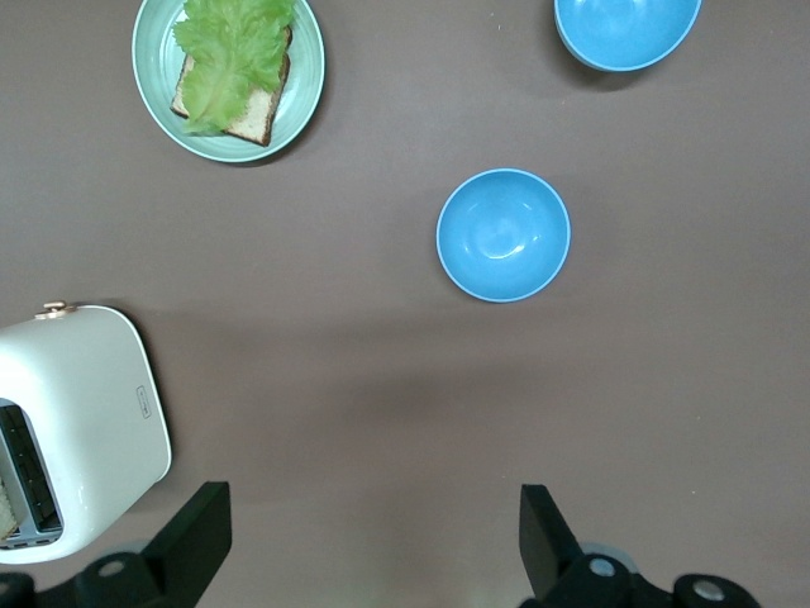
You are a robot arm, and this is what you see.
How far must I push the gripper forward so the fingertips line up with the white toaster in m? That'd be 0.28 m.
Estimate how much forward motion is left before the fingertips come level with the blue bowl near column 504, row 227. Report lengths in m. That'd be 0.38 m.
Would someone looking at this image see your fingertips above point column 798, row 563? Yes.
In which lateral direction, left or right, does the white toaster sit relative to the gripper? Left, that's it.
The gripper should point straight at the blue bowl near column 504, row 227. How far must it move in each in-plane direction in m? 0.11 m right and 0.12 m up.
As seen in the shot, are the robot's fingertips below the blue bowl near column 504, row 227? Yes.
